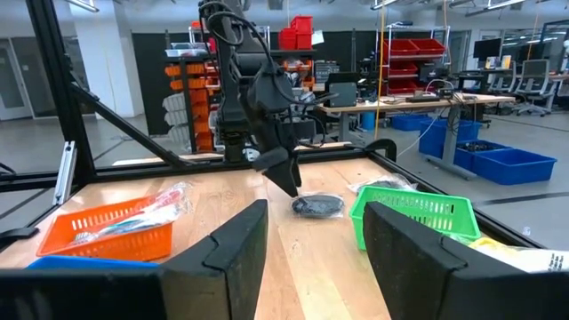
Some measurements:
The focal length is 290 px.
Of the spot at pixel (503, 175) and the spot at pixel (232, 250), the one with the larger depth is the spot at pixel (503, 175).
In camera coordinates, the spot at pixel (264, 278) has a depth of 0.36 m.
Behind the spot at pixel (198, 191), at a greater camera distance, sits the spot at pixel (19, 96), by 3.74 m.
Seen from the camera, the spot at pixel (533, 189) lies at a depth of 2.46 m.
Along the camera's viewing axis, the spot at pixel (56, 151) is 3.19 m out.
